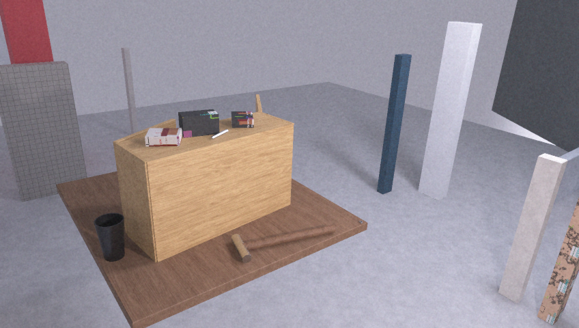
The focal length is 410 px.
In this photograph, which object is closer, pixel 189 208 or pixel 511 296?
pixel 189 208

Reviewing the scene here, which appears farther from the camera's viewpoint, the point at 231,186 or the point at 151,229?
the point at 231,186

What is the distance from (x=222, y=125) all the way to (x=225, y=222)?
300 millimetres

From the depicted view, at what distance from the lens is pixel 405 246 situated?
2.754 meters

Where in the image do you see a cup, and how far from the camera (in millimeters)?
(111, 236), 1079 millimeters

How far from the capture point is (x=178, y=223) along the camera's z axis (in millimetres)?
1131

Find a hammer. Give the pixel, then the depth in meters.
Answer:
(276, 240), 1.203 meters

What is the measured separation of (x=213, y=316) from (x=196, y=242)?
1.070 meters

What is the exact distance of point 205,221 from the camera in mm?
1197

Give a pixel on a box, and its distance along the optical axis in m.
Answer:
(199, 123), 1.174 m

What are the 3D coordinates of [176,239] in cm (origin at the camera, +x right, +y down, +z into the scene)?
(-31.2, 20.8, 114.3)

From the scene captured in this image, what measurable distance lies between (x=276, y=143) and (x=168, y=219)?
1.323 feet

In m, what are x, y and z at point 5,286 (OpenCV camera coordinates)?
(-1.549, 0.668, 2.255)

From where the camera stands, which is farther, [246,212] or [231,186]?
[246,212]

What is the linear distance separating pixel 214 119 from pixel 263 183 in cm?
26.5

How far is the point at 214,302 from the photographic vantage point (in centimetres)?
220.3

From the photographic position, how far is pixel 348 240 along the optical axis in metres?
2.796

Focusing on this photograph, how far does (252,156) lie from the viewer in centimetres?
124.7

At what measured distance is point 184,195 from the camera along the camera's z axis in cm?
111.6

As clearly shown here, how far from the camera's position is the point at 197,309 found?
2.152 m
